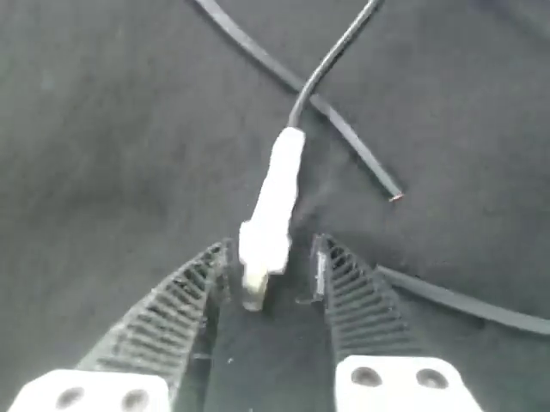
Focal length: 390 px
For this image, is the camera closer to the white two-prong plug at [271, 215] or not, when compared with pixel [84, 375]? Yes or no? no
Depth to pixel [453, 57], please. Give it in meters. roughly 0.136 meters
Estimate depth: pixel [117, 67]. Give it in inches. roughly 5.5 inches
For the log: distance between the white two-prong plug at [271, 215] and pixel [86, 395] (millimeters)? roughly 75 millimeters
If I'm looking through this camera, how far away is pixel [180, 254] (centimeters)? roughly 13.9 centimeters
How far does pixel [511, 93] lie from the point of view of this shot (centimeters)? roughly 13.5 centimeters
